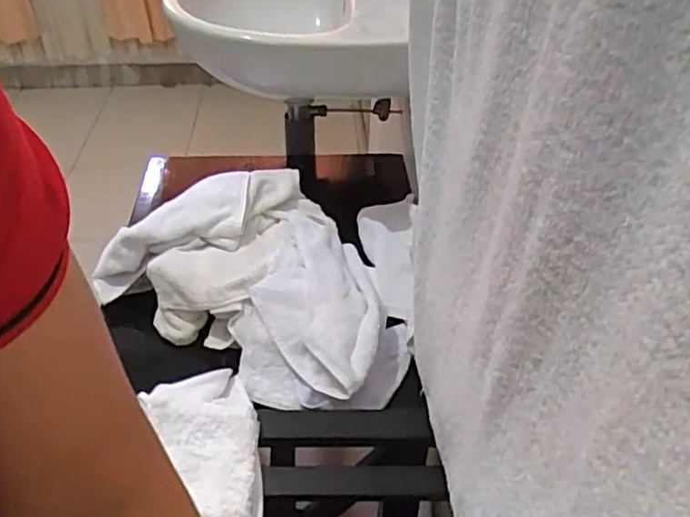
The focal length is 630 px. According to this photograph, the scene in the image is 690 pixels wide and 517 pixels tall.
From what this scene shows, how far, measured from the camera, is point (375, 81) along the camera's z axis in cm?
88.0

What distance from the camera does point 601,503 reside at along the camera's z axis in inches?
13.11

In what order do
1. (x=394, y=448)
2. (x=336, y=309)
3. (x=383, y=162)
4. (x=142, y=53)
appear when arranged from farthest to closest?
(x=142, y=53) > (x=383, y=162) > (x=336, y=309) > (x=394, y=448)

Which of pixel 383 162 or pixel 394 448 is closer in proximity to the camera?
pixel 394 448

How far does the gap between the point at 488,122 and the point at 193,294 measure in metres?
0.509

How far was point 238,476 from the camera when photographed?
62.6 centimetres

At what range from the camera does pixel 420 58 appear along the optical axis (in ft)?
2.255

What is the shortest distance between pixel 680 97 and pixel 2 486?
1.091 feet

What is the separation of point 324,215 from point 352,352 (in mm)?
258

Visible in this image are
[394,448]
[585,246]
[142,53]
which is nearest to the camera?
[585,246]

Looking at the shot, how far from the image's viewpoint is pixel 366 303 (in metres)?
0.822

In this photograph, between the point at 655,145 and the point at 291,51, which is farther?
the point at 291,51

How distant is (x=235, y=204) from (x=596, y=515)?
0.647 metres

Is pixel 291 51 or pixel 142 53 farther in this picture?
pixel 142 53

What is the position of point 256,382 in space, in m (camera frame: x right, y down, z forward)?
(-0.114, 0.157, 0.802)

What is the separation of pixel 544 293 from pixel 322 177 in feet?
3.264

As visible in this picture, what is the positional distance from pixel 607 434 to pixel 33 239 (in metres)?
0.275

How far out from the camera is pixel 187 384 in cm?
73.4

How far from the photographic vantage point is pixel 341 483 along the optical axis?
65.4 cm

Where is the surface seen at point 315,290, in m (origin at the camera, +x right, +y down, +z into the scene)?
(-0.040, 0.040, 0.815)

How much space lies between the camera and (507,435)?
17.97 inches

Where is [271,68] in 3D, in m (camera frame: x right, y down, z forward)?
(-0.108, -0.278, 0.896)

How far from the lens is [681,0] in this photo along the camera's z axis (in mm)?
239
